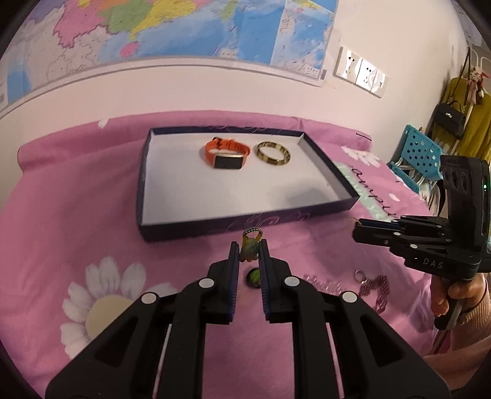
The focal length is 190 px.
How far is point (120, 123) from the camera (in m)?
0.276
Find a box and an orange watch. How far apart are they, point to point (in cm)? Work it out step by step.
Box: at (184, 197), depth ≈ 22.0 cm
Orange watch: at (220, 161), depth ≈ 25.9 cm
Gap across the image ≈ 6.4 cm
Depth gap = 25.9 - 22.0 = 3.9 cm
Distance = √(gap across the image² + depth gap²) = √(6.4² + 3.9²) = 7.5 cm
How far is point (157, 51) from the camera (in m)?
0.228
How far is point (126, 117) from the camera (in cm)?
28.2
